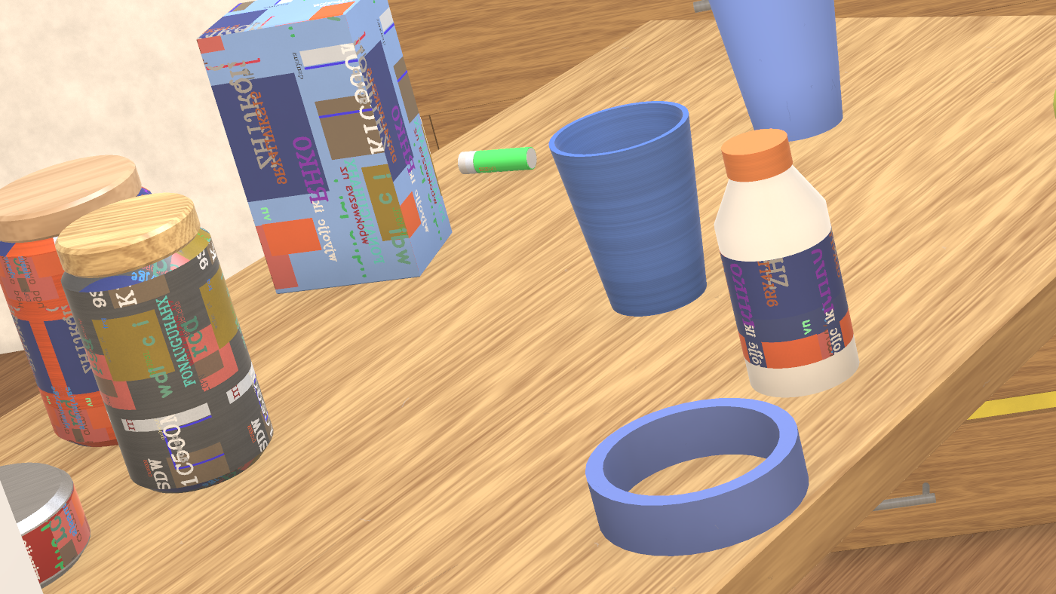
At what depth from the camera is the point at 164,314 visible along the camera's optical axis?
1.034 meters

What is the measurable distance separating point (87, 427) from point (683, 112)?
345 mm

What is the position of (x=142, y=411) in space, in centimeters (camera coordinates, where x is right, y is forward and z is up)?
(-18.3, 105.3, -5.5)

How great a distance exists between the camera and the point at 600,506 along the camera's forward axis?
0.920 meters

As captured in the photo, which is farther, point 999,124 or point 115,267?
point 999,124

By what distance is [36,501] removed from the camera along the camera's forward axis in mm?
1021

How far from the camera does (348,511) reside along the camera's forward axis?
1.013 m

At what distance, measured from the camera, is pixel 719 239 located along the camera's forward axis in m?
0.997

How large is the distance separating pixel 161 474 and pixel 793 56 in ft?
1.507

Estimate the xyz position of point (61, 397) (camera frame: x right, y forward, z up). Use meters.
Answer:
(-0.240, 1.139, -0.052)

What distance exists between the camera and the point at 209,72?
1.242 m

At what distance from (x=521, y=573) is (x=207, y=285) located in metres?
0.230

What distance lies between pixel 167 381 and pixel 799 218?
0.307 metres

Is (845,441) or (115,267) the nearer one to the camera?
(845,441)

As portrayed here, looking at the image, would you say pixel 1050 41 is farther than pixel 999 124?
Yes

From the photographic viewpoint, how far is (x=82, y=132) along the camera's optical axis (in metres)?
3.640

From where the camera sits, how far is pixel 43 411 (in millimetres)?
1217
